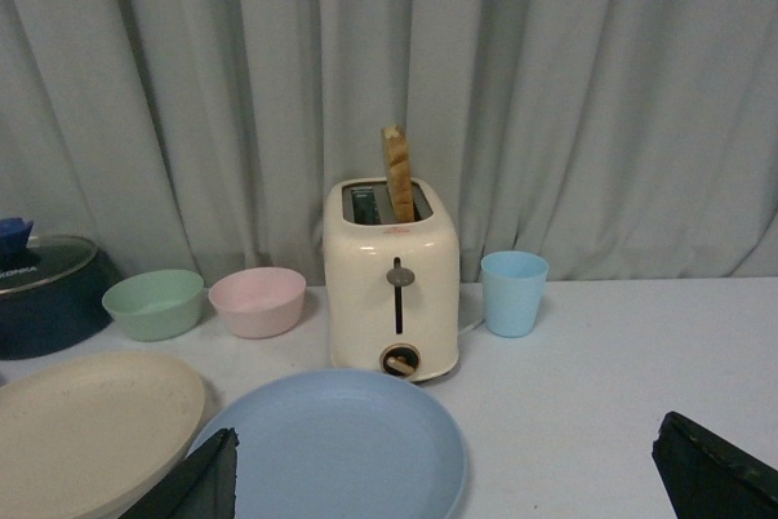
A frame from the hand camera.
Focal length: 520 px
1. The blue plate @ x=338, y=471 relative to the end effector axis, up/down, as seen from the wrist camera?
Down: 10 inches
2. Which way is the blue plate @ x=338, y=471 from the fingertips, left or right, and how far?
Left: 2 inches
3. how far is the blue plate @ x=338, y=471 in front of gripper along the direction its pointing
9 inches
